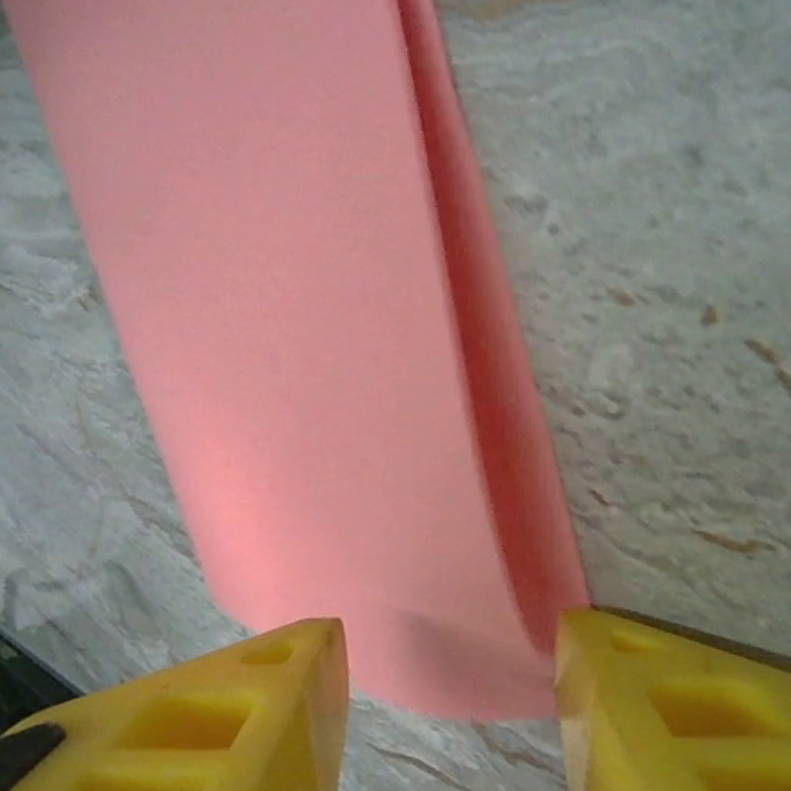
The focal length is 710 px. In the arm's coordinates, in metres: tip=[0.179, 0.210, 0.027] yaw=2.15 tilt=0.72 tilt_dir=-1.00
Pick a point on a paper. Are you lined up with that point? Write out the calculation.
Paper: pixel (315, 306)
Going straight down, the gripper lands at: (515, 591)
Gap right in the image ≈ -0.037 m
Gap up in the image ≈ 0.036 m
Image right, in the arm's axes = (cos(yaw), sin(yaw)) = (cos(2.15), sin(2.15)) = (-0.547, 0.837)
Image up, in the arm's axes = (-sin(yaw), cos(yaw)) = (-0.837, -0.547)
Move = gap right · image right + gap up · image up = -0.037 · (-0.547, 0.837) + 0.036 · (-0.837, -0.547) = (-0.010, -0.051) m
Goal = tip + move = (0.179, 0.210) + (-0.010, -0.051) = (0.169, 0.159) m
Distance to move = √((-0.010)² + (-0.051)²) = 0.052 m
Lined up (within 0.02 m)? 0.052 ≥ 0.02, so no
